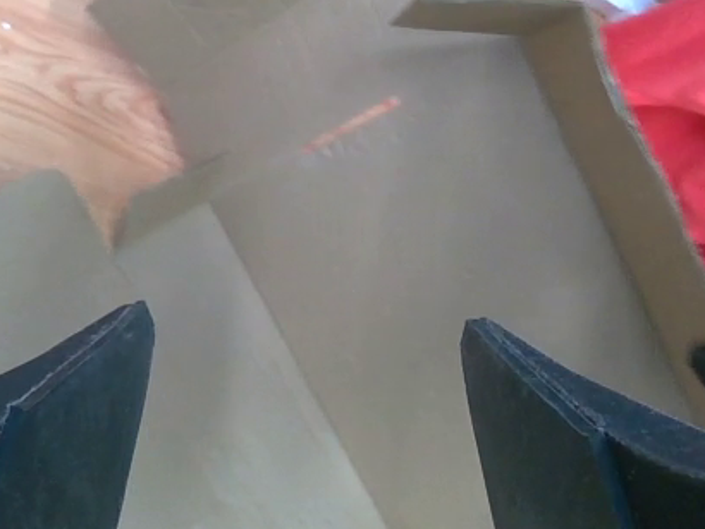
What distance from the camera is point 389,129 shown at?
31.9cm

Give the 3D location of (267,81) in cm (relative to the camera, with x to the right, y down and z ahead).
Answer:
(-4.3, -9.2, 33.2)

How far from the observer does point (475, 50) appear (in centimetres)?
29.3

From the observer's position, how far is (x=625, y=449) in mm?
79

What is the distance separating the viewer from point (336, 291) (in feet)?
1.208

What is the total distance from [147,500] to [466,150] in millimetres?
229

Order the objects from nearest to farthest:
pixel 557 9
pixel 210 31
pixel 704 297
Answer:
pixel 557 9 < pixel 704 297 < pixel 210 31

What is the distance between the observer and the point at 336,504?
0.398 metres

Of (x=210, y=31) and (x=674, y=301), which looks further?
(x=210, y=31)

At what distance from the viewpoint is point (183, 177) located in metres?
0.375

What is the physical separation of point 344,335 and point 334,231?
0.062m

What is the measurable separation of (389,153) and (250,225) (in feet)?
0.317

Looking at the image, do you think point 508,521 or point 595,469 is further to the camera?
point 508,521

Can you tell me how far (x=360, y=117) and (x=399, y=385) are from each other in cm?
14.9

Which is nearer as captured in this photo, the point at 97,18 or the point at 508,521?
the point at 508,521

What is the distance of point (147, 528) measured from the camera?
326 mm

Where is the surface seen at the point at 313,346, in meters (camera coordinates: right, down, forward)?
(-0.023, 0.047, 0.389)

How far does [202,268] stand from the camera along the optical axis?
0.374 metres

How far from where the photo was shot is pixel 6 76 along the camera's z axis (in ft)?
1.070

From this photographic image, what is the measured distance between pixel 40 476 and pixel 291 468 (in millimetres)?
306

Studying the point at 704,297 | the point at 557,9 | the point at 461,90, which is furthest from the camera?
the point at 461,90

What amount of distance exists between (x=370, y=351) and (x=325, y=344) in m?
0.027

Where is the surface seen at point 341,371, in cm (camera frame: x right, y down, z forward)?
(-0.7, 6.1, 38.8)
